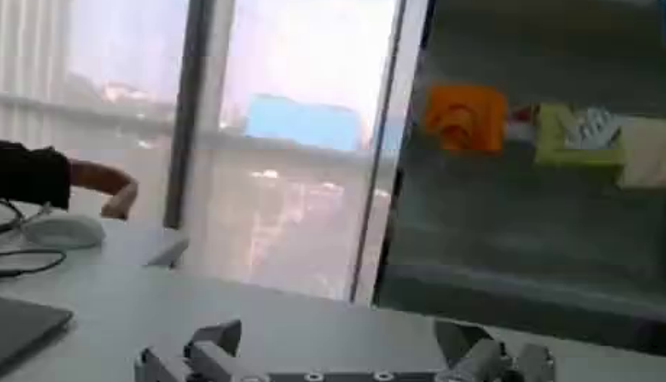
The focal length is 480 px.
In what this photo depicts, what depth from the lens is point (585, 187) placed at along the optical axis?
1.50 meters

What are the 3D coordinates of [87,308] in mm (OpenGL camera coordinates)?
(-232, -111, -435)

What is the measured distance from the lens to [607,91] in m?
1.51

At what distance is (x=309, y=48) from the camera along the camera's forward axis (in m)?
1.71

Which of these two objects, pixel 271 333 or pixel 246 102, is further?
pixel 246 102

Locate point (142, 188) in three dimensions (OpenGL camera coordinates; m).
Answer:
(-0.718, 0.008, -1.767)

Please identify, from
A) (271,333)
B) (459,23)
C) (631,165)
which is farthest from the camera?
(459,23)

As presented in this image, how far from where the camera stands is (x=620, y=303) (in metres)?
1.14

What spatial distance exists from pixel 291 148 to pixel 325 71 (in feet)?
0.96

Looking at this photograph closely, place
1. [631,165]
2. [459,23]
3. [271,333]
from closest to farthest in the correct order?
[271,333]
[631,165]
[459,23]

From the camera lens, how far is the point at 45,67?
68.24 inches

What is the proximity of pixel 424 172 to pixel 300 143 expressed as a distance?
478 mm

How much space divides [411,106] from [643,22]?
0.70 m

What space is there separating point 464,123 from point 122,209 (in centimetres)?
93.5

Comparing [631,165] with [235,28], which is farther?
[235,28]

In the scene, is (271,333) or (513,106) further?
(513,106)

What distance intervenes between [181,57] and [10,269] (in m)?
1.40

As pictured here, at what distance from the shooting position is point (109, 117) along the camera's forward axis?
174.7cm

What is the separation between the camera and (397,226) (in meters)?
1.50

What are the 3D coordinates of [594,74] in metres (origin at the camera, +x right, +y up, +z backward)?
(0.796, 0.355, -1.506)

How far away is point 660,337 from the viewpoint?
4.900ft

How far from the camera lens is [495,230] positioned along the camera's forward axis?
4.985ft

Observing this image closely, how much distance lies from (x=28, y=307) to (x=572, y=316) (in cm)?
154.8
